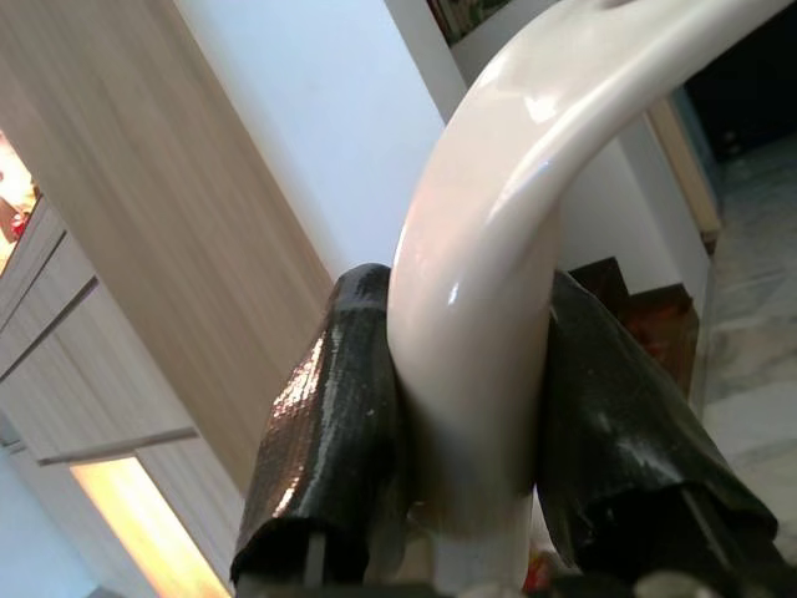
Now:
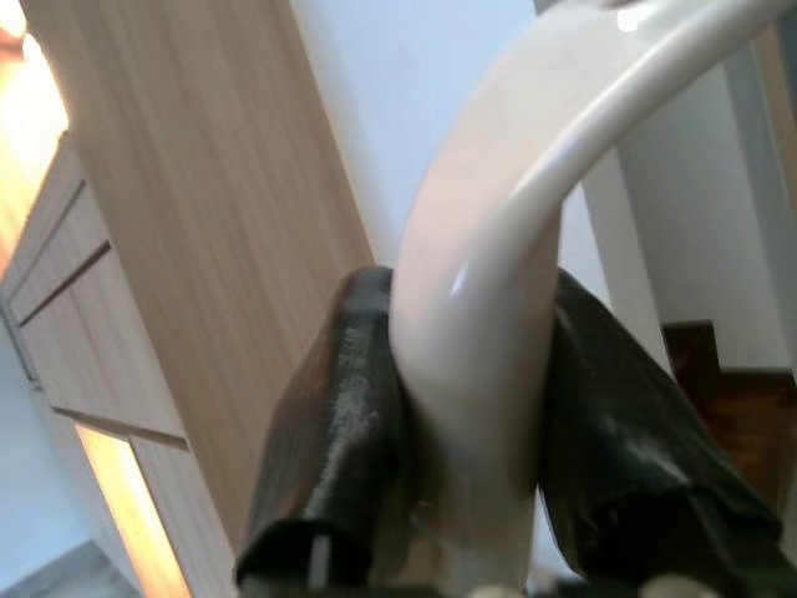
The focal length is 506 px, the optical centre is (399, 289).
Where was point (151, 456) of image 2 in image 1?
[160, 459]
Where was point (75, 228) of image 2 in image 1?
[56, 275]
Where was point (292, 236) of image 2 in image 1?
[246, 247]
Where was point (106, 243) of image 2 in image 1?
[93, 278]
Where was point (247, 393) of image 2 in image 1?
[236, 380]
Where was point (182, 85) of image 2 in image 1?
[128, 137]
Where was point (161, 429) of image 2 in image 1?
[167, 428]
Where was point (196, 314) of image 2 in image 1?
[180, 324]
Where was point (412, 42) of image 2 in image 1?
[315, 72]
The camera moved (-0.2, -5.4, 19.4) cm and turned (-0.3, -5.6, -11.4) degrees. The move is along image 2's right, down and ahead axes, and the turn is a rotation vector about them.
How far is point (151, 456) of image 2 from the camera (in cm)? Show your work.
Same point in image 1: (160, 459)
Lens distortion: small
Without the rotation = (160, 459) rotated by (0.3, 5.6, 11.4) degrees = (191, 405)
Disparity in y = 405 − 456 = -51 px
Pixels from centre = 405 − 289 = 116 px
Depth = (focal length × move down − pixels from centre × move ahead) ÷ disparity = (506 × (-5.4) − 116 × 19.4) ÷ (-51) = (-2732.4 − 2250.4) ÷ (-51) = -4982.8 ÷ (-51) = 97.7 cm
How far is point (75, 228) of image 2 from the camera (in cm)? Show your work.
Same point in image 1: (56, 275)
Lens distortion: small
Without the rotation = (56, 275) rotated by (0.3, 5.6, 11.4) degrees = (133, 214)
Disparity in x = 133 − 75 = 58 px
Pixels from centre = 133 − 399 = -266 px
Depth = (focal length × move right − pixels from centre × move ahead) ÷ disparity = (506 × (-0.2) − (-266) × 19.4) ÷ 58 = (-101.2 − (-5160.4)) ÷ 58 = 5059.2 ÷ 58 = 87.2 cm
